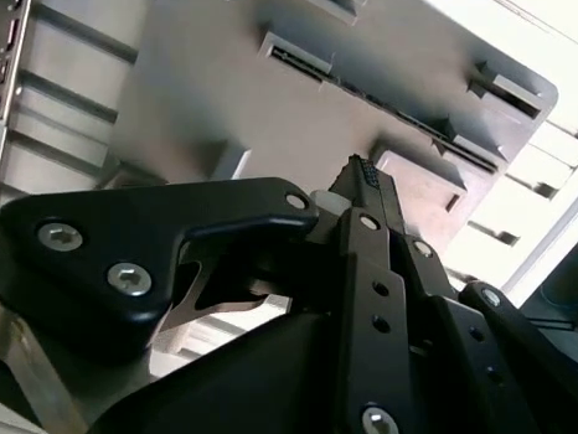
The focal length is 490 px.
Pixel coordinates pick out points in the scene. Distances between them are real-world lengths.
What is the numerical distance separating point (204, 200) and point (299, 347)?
0.04m

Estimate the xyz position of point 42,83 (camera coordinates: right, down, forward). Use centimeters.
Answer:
(-14.1, -7.6, 29.2)

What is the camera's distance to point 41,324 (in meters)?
0.08

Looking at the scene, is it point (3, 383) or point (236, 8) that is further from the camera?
point (236, 8)

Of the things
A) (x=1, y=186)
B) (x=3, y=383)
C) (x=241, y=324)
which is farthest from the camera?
(x=241, y=324)

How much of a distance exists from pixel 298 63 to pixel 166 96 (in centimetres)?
8.3

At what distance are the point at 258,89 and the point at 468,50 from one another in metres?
0.12

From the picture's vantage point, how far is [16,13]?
252 millimetres

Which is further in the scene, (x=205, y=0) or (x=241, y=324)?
(x=241, y=324)

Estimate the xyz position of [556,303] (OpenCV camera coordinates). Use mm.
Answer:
(722, 233, 1270)

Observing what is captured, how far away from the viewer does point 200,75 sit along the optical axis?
274 mm

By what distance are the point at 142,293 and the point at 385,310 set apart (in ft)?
0.14

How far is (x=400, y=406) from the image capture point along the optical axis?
2.74 inches

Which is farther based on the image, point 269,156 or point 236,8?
point 269,156

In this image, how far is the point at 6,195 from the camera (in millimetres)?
329

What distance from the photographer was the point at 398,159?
0.899 ft

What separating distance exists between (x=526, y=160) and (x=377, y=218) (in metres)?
0.20

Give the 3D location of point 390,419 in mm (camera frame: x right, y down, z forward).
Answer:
(14, 28, 67)

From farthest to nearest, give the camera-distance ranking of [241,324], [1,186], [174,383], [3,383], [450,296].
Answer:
1. [241,324]
2. [1,186]
3. [450,296]
4. [3,383]
5. [174,383]

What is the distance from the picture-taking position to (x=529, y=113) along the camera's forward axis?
24.6cm

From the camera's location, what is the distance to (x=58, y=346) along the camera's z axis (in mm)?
77

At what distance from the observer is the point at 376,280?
98mm
